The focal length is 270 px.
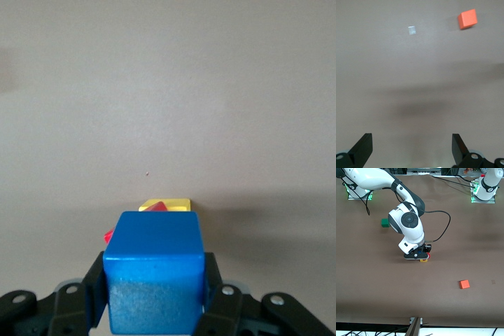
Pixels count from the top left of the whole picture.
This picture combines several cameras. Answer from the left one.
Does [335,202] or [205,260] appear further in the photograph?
[335,202]

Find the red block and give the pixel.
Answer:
(110, 235)

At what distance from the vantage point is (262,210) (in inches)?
11.94

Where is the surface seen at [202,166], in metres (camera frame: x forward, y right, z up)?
(0.310, 0.040, 0.002)

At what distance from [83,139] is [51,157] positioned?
0.05 m

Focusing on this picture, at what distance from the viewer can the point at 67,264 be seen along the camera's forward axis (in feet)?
1.12

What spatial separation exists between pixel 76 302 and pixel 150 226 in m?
0.06

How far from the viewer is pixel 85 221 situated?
0.34 m

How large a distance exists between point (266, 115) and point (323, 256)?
0.17 meters

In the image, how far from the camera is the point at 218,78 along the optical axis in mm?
301

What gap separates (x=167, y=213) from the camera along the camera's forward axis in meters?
0.18

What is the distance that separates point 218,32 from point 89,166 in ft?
0.70

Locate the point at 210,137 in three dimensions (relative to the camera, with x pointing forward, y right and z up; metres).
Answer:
(0.307, 0.048, 0.035)

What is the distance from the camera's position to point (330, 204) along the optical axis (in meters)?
0.29

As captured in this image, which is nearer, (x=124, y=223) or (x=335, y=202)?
(x=124, y=223)

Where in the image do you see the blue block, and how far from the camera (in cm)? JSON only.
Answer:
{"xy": [154, 270], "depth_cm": 13.1}

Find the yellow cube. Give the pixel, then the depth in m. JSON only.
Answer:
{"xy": [179, 204], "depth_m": 0.288}

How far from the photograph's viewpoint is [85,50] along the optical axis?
12.65 inches

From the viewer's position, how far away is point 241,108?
11.80 inches
